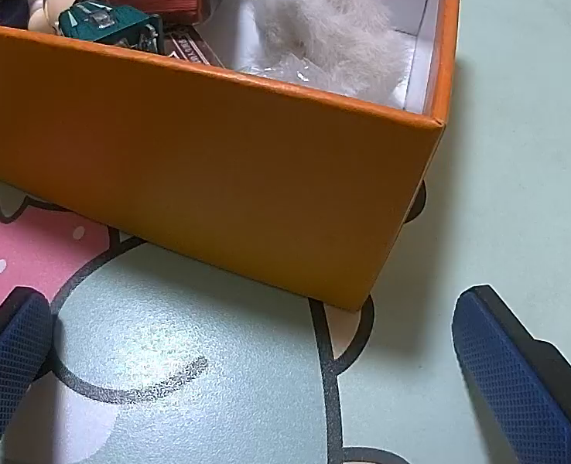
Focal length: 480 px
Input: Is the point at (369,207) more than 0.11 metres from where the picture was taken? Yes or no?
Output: No.
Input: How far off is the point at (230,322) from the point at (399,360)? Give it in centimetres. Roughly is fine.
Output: 4
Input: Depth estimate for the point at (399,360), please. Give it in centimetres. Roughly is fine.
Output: 11
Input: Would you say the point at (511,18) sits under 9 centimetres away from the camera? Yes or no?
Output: No.
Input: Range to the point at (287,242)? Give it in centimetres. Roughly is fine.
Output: 10
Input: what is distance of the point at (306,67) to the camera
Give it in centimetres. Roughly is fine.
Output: 14
